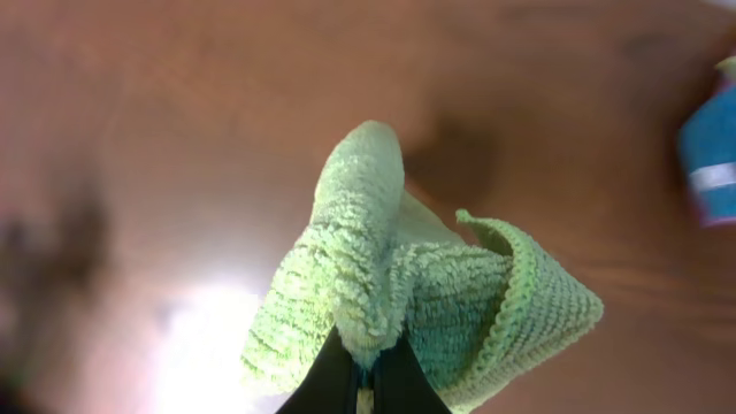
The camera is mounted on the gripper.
The nearer to the camera, of the point at (680,393) and the point at (161,23), is the point at (680,393).
Looking through the camera, the point at (359,22) is about 42.7cm away.
The camera is separated from the point at (100,106) by 43.3cm.
